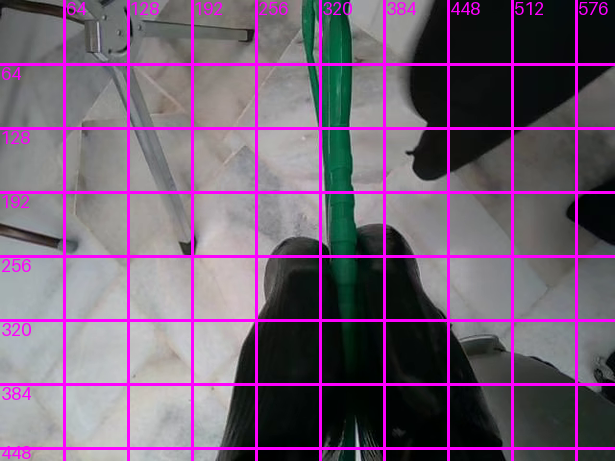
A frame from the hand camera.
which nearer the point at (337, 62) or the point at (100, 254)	The point at (337, 62)
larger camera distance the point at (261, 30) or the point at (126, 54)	The point at (261, 30)
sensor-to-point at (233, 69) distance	77.9 cm
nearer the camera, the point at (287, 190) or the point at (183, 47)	The point at (287, 190)
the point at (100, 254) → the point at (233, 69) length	44.9 cm
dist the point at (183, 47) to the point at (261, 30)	17.2 cm
